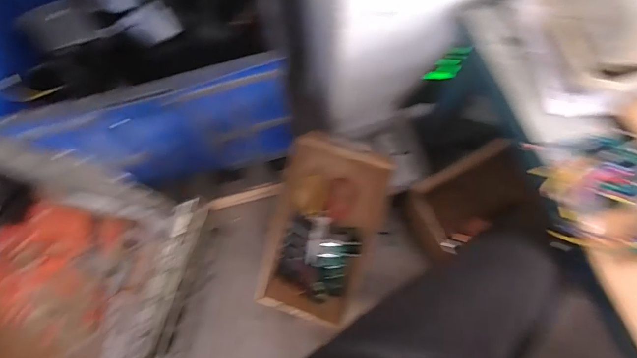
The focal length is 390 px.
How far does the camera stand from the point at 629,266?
480mm

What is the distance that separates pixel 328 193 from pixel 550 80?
1.659 ft

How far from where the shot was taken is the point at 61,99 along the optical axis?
2.121 ft

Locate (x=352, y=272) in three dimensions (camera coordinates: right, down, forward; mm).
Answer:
(79, 220, 924)

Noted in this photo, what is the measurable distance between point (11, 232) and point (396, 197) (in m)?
0.865

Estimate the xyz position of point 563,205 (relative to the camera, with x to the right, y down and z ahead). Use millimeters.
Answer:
(310, 34, 497)

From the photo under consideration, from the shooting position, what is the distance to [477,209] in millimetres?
1178

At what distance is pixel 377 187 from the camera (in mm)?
882

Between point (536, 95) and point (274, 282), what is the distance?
2.199 ft

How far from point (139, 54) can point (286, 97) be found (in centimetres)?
29.4

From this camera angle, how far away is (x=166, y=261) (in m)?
0.643

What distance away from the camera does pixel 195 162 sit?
88.2 centimetres

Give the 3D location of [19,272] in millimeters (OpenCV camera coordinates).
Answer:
(-665, 208, 872)

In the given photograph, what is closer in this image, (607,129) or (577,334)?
(607,129)

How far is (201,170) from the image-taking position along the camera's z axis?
0.912m

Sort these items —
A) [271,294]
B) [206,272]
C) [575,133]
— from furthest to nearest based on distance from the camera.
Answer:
[271,294] > [206,272] > [575,133]

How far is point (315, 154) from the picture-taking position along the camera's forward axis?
0.875m

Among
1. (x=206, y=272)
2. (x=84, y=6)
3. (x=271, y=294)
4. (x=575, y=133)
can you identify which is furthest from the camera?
(x=271, y=294)

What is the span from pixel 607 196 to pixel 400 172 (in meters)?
0.495

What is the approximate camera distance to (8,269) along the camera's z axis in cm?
86.6

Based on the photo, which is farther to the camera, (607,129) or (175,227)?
(175,227)

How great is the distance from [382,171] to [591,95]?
40.8 centimetres

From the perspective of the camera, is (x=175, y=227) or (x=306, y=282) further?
(x=306, y=282)
